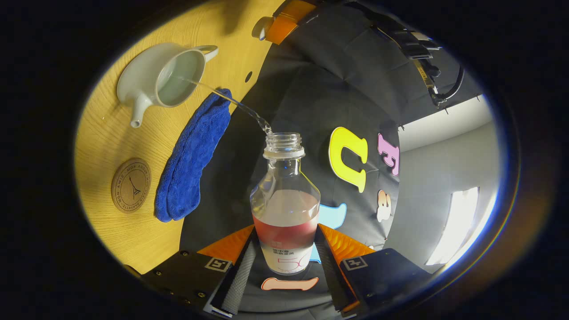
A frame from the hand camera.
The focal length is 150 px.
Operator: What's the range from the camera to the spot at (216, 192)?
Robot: 43.4 cm.
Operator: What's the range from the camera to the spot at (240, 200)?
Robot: 45.4 cm.
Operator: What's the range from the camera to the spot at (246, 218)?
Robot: 44.0 cm.
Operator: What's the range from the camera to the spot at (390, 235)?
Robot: 128.6 cm.
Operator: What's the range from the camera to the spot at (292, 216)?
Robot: 9.7 cm.
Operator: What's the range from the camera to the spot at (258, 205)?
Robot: 10.5 cm.
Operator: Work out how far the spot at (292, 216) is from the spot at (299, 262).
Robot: 8.2 cm.
